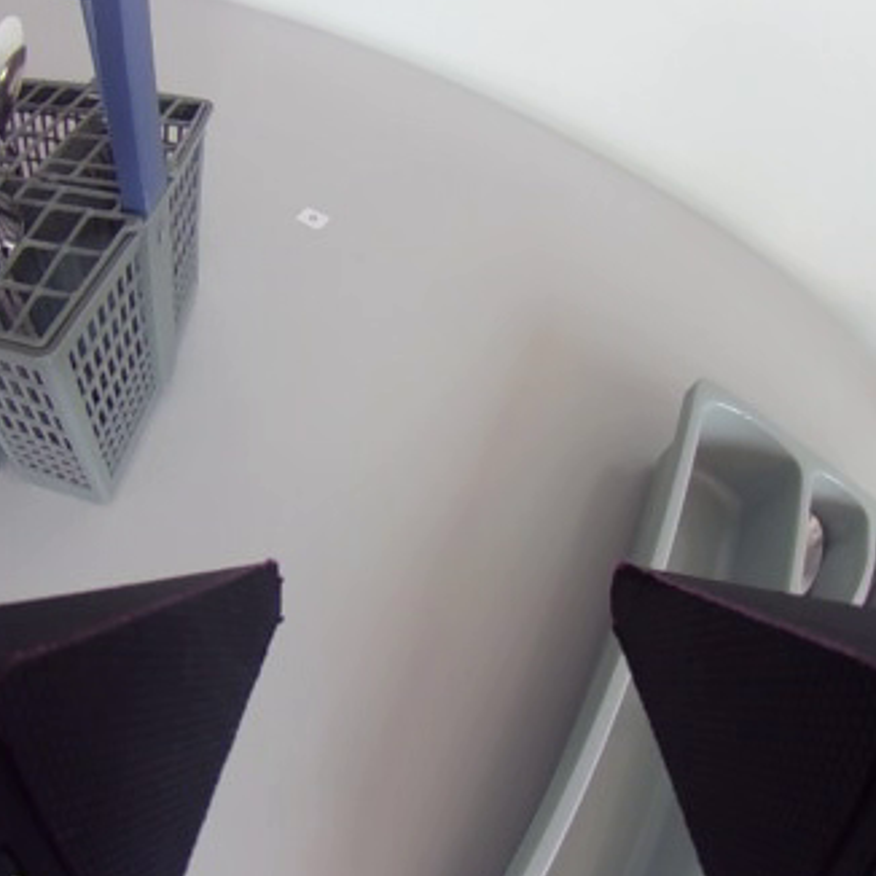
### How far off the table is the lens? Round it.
The camera is at 26 cm.

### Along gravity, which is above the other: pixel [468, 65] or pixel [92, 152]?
It's pixel [92, 152].

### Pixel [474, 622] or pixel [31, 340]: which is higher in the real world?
Pixel [31, 340] is higher.

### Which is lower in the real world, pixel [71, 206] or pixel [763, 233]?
Pixel [763, 233] is lower.

